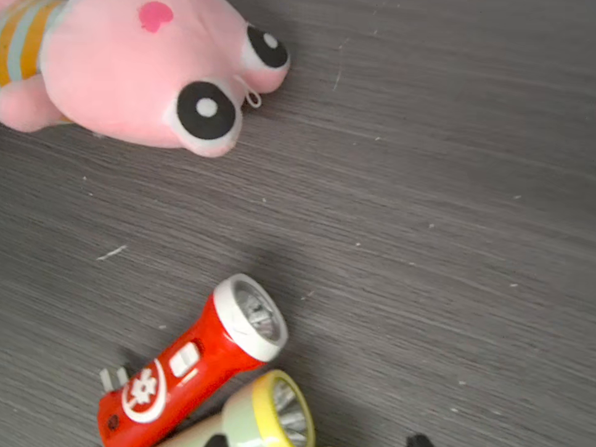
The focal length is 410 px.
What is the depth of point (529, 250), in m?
0.231
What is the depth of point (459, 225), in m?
0.240
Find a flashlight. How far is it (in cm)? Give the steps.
Position in the image: (235, 339)
Endpoints: (98, 428), (273, 301)
Apparent span = √((273 - 98)² + (428 - 301)²) = 216 px
Physical span ≈ 12.0 cm
Distance from the camera = focal length × physical span / apparent span = 410 × 12.0 / 216 = 22.8 cm
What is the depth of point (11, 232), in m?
0.304
